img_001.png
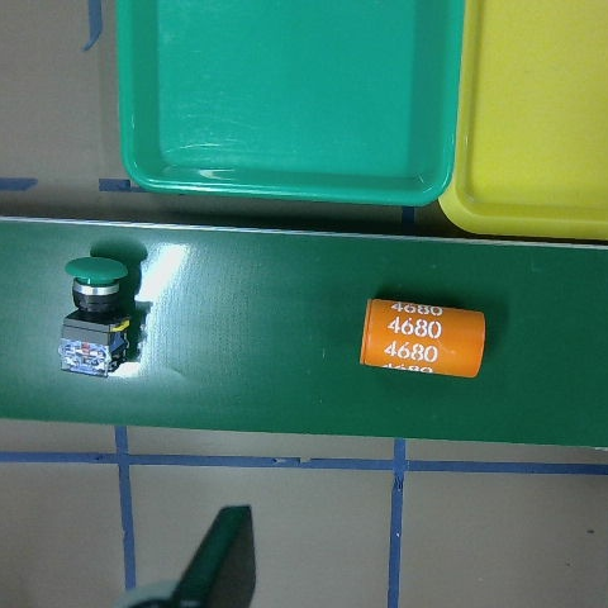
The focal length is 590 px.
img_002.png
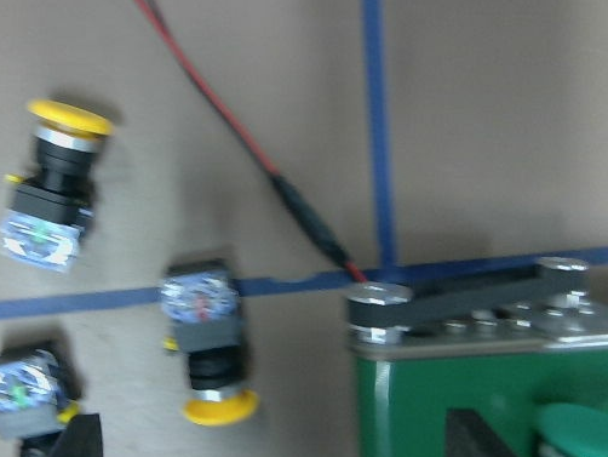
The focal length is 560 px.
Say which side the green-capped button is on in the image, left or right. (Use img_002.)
Right
